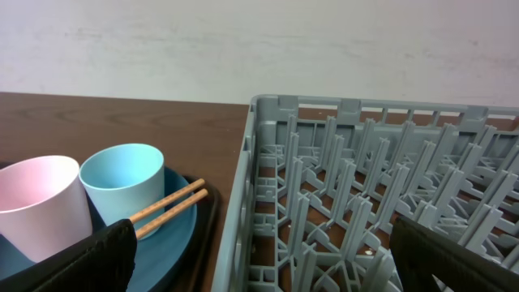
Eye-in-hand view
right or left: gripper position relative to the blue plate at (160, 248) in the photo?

right

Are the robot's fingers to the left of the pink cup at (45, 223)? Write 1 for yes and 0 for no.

0

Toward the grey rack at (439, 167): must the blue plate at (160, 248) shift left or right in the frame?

right

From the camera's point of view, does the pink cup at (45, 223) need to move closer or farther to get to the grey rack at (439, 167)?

farther

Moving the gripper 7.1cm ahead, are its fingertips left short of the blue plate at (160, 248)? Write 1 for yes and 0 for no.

1

